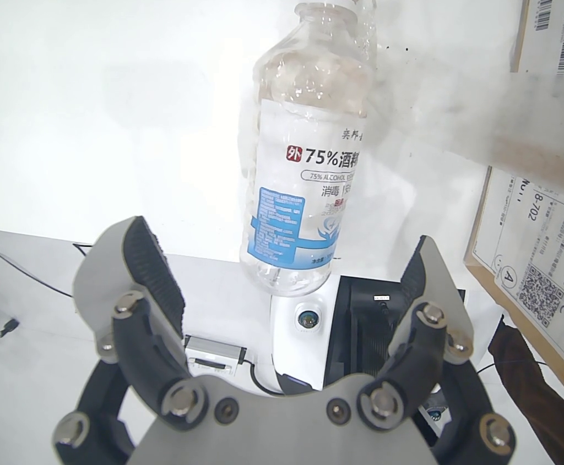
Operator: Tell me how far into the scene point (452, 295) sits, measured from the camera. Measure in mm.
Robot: I'd estimate 92 mm.
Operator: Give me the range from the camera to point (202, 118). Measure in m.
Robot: Point (202, 118) sits about 0.182 m away.
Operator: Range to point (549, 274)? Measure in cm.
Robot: Point (549, 274) sits about 14.3 cm away.
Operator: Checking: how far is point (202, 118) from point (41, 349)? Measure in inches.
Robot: Best guess: 70.0 in.
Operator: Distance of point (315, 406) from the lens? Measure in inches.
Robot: The camera is 2.5 in from point (315, 406).
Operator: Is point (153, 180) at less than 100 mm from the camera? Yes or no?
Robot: No
